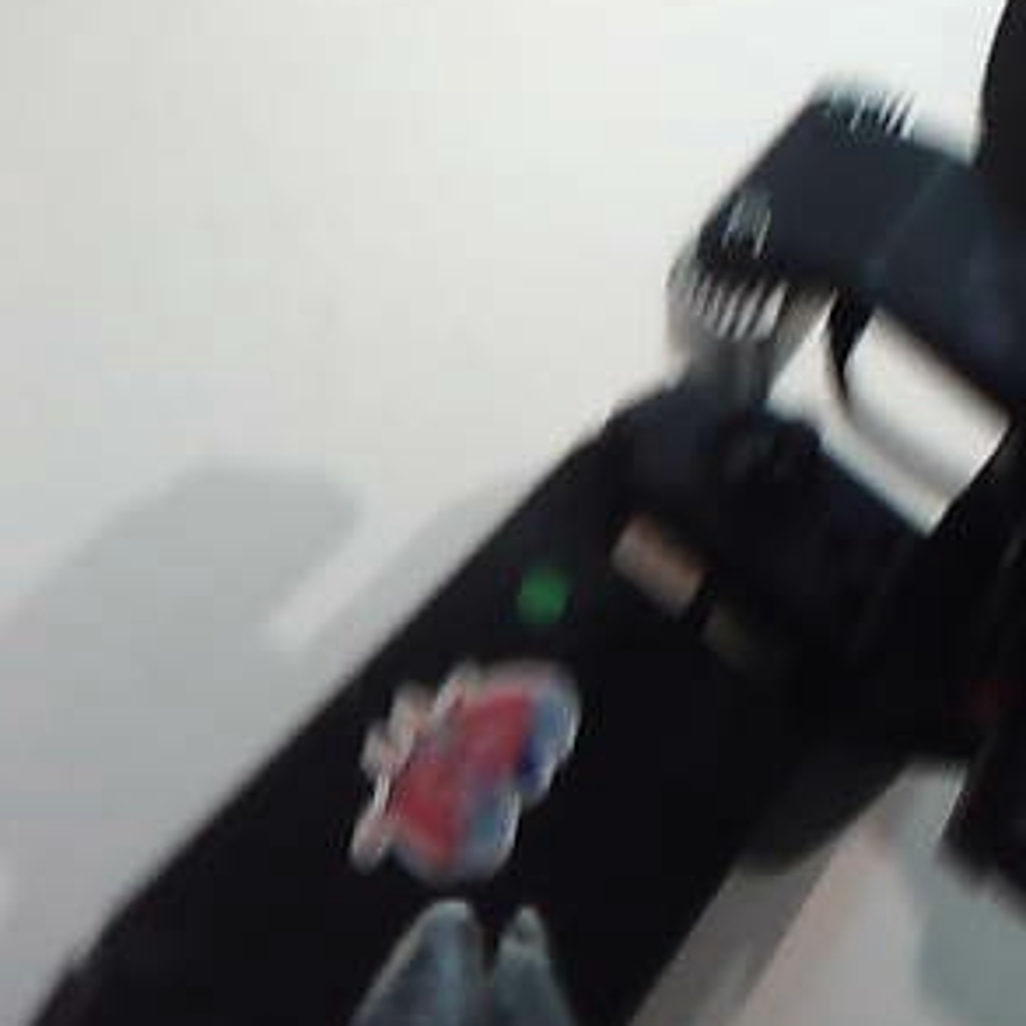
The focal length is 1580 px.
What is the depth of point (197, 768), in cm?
31.9
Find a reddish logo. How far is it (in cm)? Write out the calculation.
Location: (470, 765)
Endpoints: (434, 887), (487, 665)
Apparent size = sqrt((487 - 434)**2 + (887 - 665)**2) = 228 px
Physical size ~ 4.3 cm
Depth = focal length * physical size / apparent size = 1580 * 4.3 / 228 = 29.8 cm
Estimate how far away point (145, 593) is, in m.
0.332
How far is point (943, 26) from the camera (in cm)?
50.1
